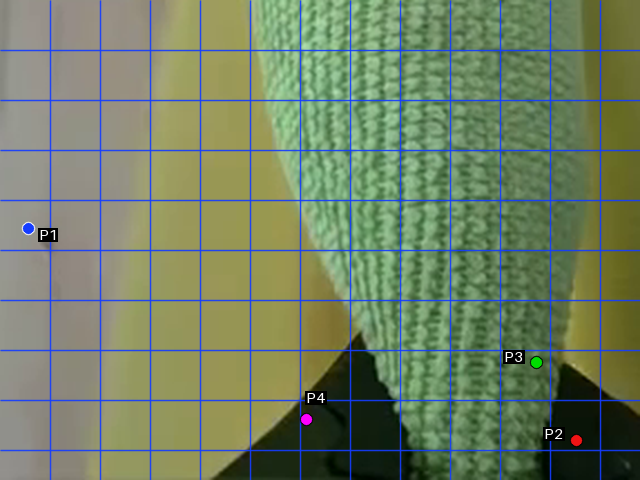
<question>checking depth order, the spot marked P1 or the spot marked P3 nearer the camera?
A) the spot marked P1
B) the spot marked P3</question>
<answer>B</answer>
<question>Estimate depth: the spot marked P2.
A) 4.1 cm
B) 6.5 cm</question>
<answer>B</answer>
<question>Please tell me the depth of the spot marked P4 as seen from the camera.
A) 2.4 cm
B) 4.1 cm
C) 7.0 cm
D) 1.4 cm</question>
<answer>C</answer>
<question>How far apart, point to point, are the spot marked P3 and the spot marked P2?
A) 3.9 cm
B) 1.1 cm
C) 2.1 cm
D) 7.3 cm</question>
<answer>B</answer>
